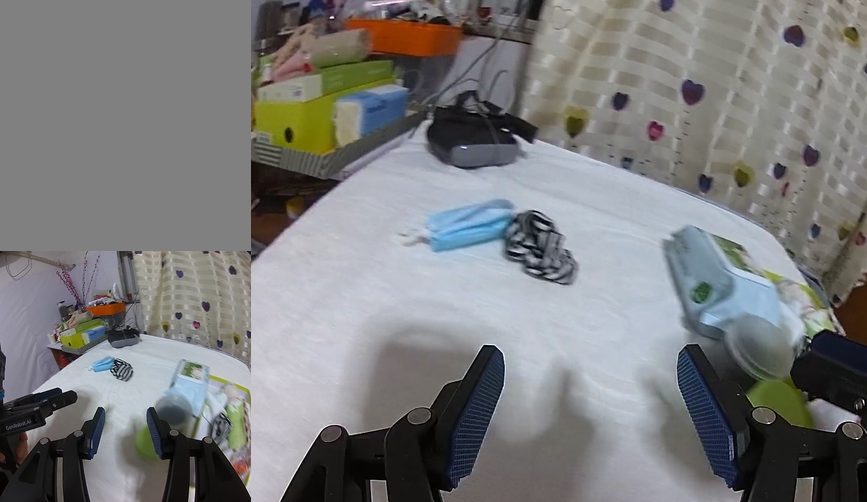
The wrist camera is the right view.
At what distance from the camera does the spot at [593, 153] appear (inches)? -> 29.5 in
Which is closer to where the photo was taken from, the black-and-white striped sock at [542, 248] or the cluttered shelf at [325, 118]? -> The black-and-white striped sock
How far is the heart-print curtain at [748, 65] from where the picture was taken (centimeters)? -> 57.4 cm
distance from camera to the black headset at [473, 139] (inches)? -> 17.1 in
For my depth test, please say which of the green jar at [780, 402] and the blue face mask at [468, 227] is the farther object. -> The blue face mask
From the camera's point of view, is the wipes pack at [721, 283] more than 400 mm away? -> No
